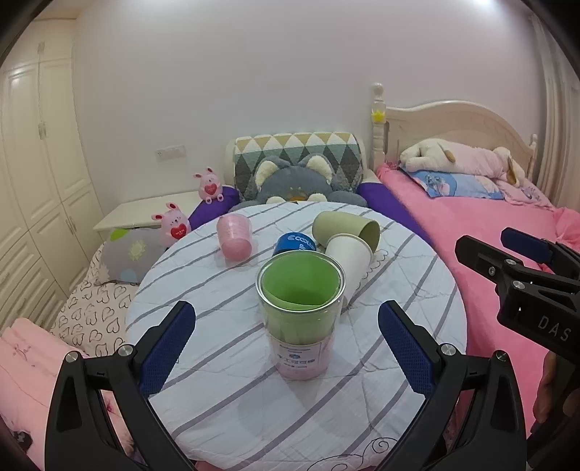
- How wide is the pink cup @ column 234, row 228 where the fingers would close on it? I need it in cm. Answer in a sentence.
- The pink cup @ column 234, row 228 is approximately 5.8cm in width.
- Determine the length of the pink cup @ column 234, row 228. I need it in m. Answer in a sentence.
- In the real world, the longest dimension of the pink cup @ column 234, row 228 is about 0.086m.
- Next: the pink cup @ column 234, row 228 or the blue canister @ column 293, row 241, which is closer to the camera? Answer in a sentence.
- Between the pink cup @ column 234, row 228 and the blue canister @ column 293, row 241, the one more in the foreground is the blue canister.
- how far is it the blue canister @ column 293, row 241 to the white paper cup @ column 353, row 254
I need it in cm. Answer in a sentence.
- From the blue canister @ column 293, row 241 to the white paper cup @ column 353, row 254 it is 8.9cm.
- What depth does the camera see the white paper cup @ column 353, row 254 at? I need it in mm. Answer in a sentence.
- The white paper cup @ column 353, row 254 appears at a camera distance of 290mm.
